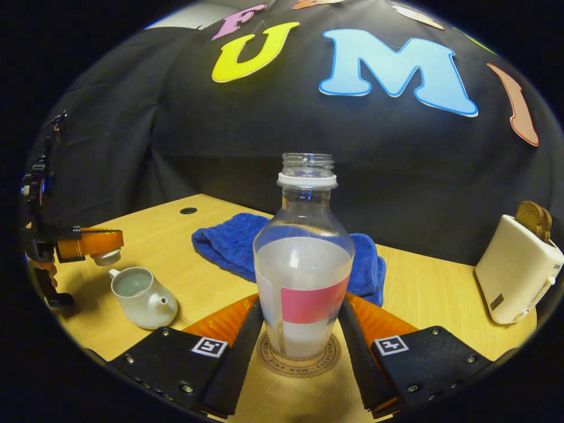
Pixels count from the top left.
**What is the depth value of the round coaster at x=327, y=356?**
I'd estimate 0.120 m.

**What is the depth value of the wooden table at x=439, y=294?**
I'd estimate 0.193 m.

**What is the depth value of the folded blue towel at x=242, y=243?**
I'd estimate 0.300 m.

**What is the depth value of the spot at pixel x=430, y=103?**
I'd estimate 0.219 m.

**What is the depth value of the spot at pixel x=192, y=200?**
I'd estimate 0.661 m.

